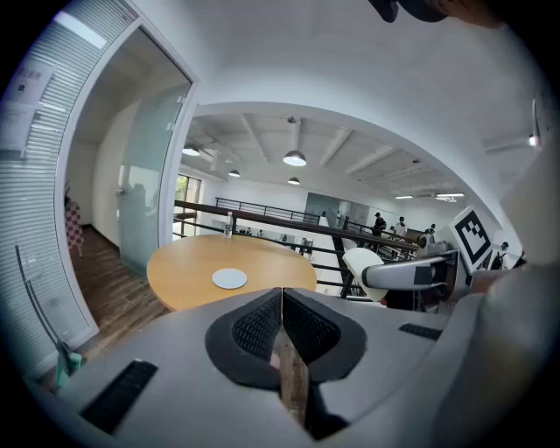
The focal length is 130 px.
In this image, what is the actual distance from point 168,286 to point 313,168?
7217 mm

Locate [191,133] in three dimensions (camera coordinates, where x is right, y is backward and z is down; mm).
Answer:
(-3108, -3558, -3091)

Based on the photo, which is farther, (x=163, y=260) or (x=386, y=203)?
(x=386, y=203)

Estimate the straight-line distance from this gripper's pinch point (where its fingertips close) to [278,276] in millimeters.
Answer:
590

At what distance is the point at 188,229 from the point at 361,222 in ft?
29.042

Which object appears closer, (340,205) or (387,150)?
(387,150)

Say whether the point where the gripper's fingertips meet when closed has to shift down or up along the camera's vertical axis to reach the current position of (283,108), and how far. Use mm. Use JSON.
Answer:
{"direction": "up", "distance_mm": 1291}

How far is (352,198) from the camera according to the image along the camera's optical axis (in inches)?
254.91

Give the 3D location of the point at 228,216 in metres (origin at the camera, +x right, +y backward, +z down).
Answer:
(-0.450, -1.100, -0.049)

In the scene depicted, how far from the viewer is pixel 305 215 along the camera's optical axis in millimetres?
6754

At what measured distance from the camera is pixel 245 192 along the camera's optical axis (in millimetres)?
7017

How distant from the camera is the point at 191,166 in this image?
450.4cm

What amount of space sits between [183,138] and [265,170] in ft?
19.755

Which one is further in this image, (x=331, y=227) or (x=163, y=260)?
(x=331, y=227)

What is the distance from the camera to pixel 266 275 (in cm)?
64.5

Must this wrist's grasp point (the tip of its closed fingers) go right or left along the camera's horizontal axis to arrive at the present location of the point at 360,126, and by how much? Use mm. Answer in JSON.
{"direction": "right", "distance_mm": 904}

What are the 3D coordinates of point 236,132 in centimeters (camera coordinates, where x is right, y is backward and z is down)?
(-158.7, -410.6, -324.1)

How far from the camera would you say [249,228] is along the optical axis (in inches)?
251.84

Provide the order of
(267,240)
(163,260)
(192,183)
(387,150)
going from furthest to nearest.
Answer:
(192,183) → (387,150) → (267,240) → (163,260)

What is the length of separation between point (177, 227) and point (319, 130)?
21.872 ft

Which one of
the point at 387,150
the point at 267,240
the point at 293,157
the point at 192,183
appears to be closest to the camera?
the point at 267,240

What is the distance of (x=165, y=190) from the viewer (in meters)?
1.074

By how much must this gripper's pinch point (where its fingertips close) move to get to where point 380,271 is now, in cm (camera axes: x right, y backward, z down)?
(9.9, -0.8, 0.0)

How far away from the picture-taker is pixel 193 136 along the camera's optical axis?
3818 mm

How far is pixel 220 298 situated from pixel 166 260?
0.402 metres

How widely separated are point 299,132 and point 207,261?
482.9 centimetres

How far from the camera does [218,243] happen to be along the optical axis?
0.934 m
